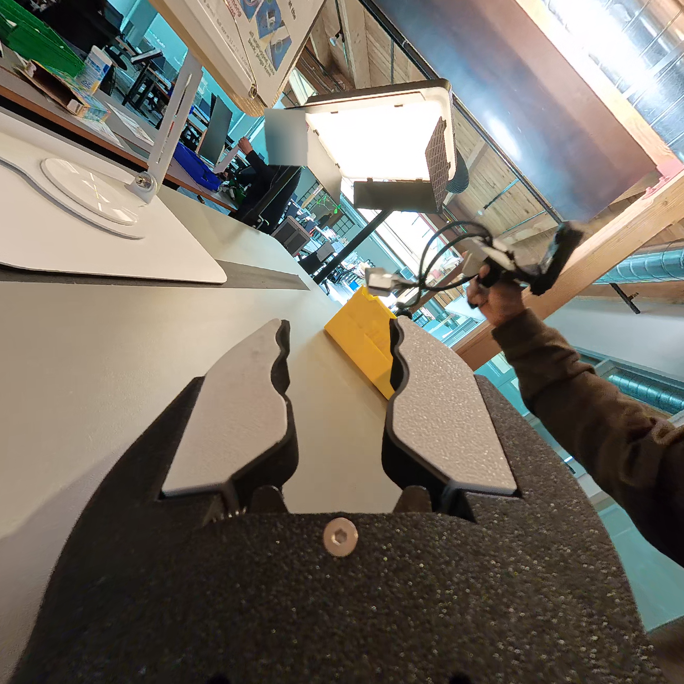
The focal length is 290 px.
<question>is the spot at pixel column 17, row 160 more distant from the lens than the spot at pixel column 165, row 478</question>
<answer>yes</answer>
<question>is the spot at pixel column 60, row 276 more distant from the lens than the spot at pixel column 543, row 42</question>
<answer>no</answer>
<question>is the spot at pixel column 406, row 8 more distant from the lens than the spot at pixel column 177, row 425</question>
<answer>yes</answer>
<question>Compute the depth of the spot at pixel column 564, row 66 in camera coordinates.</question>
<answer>Around 168.7cm.</answer>
